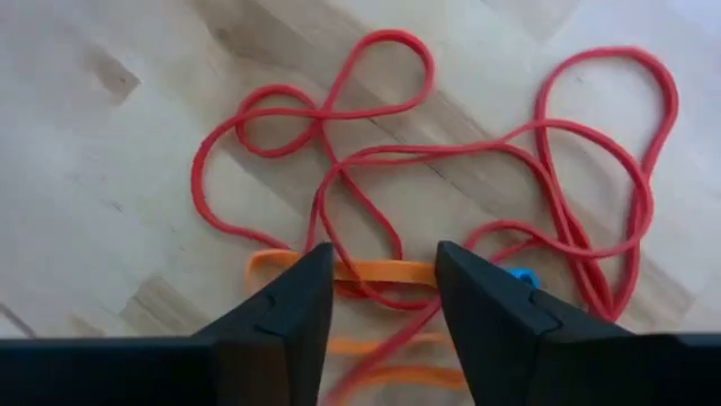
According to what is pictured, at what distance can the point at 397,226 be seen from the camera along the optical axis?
0.373ft

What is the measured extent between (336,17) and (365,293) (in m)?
0.087

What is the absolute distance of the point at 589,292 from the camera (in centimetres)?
10.8

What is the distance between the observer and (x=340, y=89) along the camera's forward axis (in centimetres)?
11.6

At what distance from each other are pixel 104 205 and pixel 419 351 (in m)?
0.111

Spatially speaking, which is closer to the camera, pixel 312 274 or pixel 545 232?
pixel 312 274

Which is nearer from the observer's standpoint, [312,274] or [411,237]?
[312,274]

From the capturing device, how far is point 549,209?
11.2 cm

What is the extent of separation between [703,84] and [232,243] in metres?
0.153

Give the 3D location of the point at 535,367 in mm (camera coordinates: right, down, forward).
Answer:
(30, 28, 61)

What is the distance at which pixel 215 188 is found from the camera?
0.385 ft

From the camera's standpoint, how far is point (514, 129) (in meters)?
0.113

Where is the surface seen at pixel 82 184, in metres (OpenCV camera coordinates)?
(-0.091, -0.005, 0.120)

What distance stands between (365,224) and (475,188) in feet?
0.118

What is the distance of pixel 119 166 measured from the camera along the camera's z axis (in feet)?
0.391

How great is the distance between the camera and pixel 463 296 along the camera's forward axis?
0.088 metres
